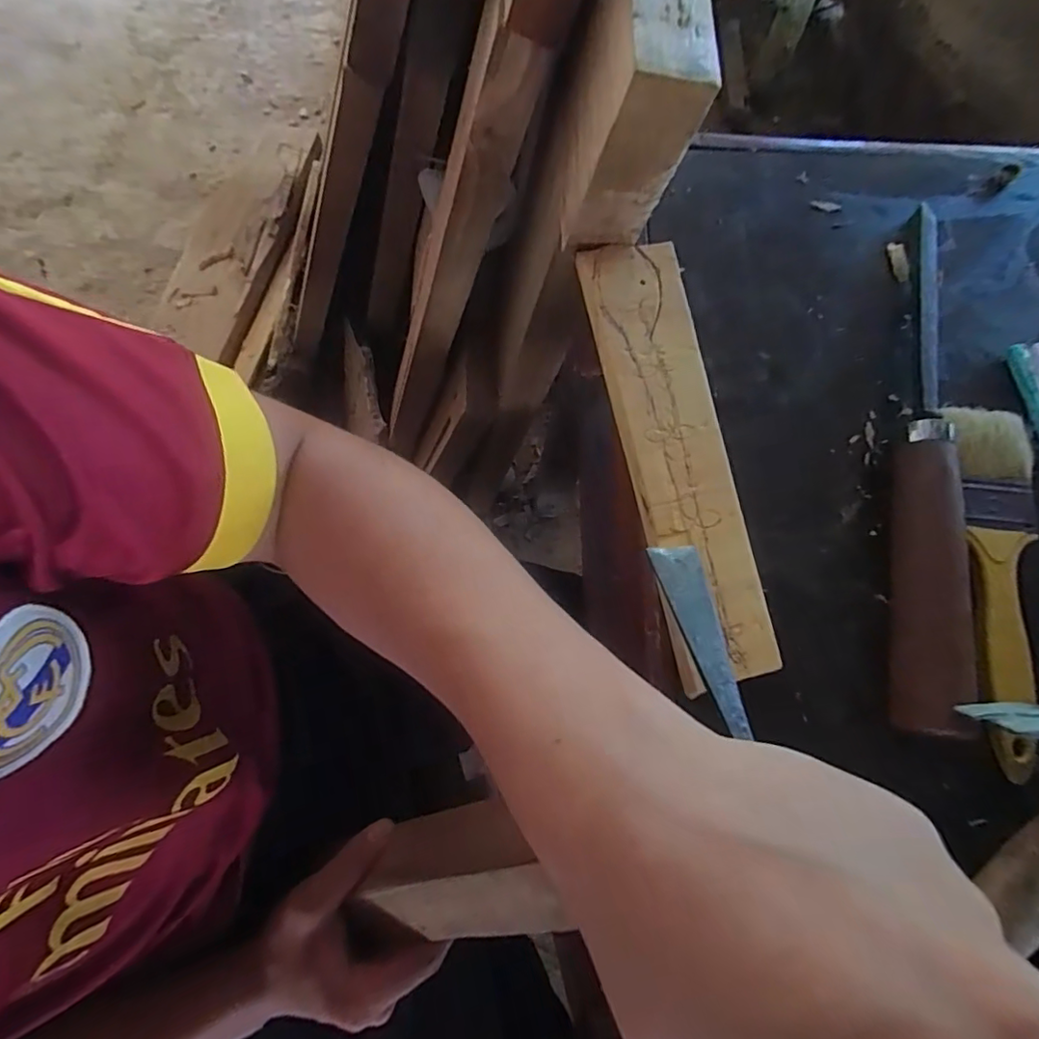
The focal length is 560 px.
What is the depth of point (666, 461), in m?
0.273
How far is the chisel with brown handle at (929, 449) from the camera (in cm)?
27.9
